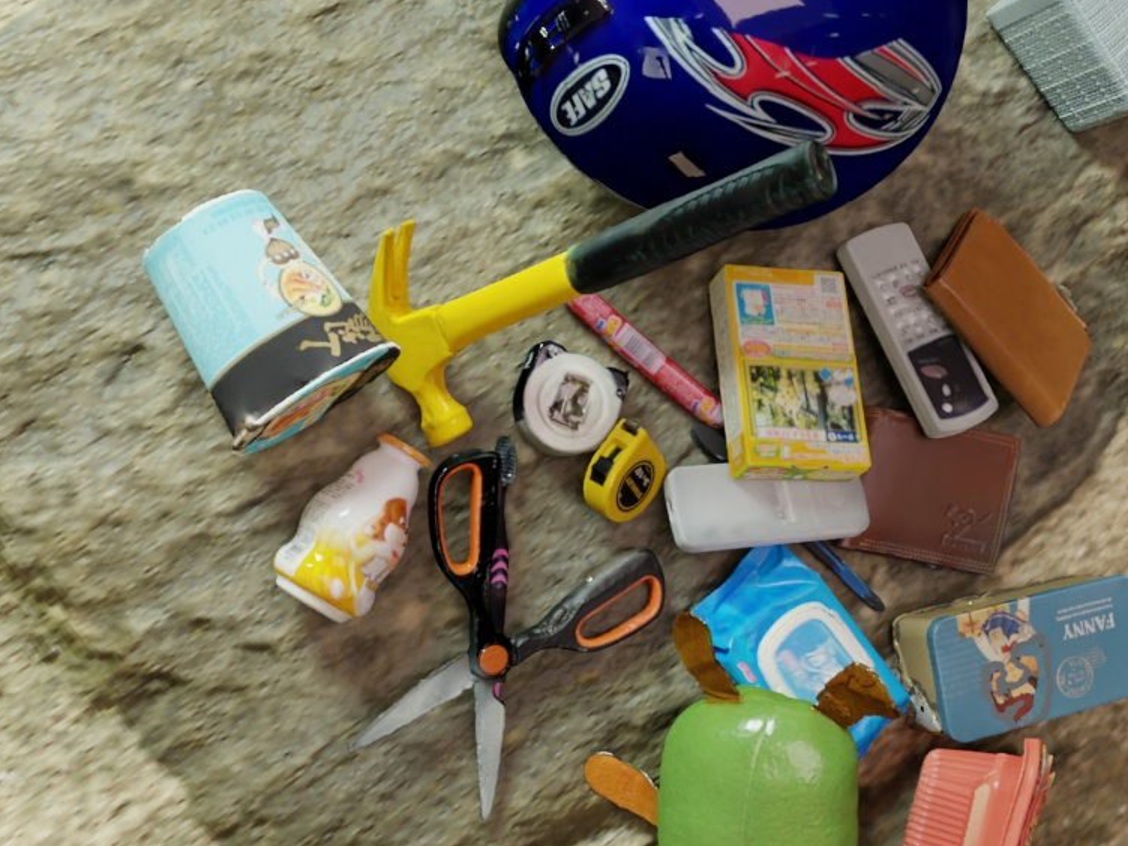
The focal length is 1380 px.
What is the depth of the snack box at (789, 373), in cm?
89.0
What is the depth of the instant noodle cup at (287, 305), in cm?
77.1
